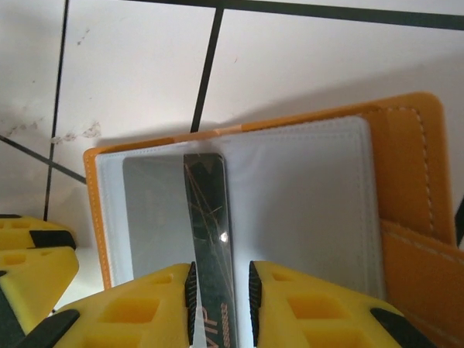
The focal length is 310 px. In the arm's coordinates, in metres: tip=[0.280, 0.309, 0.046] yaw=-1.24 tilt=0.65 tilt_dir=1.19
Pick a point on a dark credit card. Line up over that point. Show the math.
Dark credit card: at (207, 208)
Where the gripper would land: (247, 259)
Offset right in the picture ≈ -0.016 m
Offset up in the picture ≈ 0.017 m
Picture right, in the arm's axes = (cos(yaw), sin(yaw)) = (cos(-1.24), sin(-1.24)) = (0.325, -0.946)
Picture up, in the arm's axes = (-sin(yaw), cos(yaw)) = (0.946, 0.325)
Move = offset right × picture right + offset up × picture up = -0.016 × (0.325, -0.946) + 0.017 × (0.946, 0.325) = (0.011, 0.021) m
New position = tip + move = (0.280, 0.309) + (0.011, 0.021) = (0.291, 0.330) m
Distance to move = √(0.011² + 0.021²) = 0.024 m
Already lined up (within 0.02 m)? 0.024 ≥ 0.02, so no
